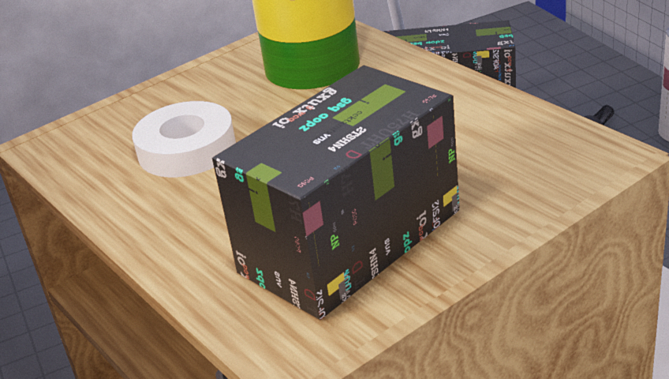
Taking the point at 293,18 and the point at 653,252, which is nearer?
the point at 653,252

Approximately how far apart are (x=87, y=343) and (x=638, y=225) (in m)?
0.473

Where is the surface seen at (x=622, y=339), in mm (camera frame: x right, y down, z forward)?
(198, 103, 691)

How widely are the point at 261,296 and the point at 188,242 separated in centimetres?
7.6

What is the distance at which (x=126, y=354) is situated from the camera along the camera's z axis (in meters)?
0.739

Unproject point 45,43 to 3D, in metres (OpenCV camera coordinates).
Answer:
(-0.344, -0.173, 1.195)

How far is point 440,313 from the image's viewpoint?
54.3cm

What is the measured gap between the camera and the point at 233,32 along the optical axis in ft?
4.251

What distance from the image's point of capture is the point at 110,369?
888 millimetres

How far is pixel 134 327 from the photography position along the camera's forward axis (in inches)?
30.05

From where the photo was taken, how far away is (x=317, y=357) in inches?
20.71

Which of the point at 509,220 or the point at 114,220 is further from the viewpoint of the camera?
the point at 114,220

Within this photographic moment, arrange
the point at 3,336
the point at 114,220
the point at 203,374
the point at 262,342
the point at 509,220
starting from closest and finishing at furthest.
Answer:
the point at 262,342, the point at 509,220, the point at 114,220, the point at 203,374, the point at 3,336

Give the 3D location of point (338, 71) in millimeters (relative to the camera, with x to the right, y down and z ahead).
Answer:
(3, -90, 765)

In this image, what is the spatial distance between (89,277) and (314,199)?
14.55 inches

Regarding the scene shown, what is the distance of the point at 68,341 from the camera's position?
0.847 meters

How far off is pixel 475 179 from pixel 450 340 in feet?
0.412

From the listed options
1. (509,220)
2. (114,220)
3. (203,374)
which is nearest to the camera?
(509,220)

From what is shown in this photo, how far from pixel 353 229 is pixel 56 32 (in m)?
0.764

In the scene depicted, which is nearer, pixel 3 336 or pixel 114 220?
pixel 114 220

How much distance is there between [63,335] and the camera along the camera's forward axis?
33.13 inches

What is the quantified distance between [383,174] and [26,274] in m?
0.642

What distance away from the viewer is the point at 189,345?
739mm
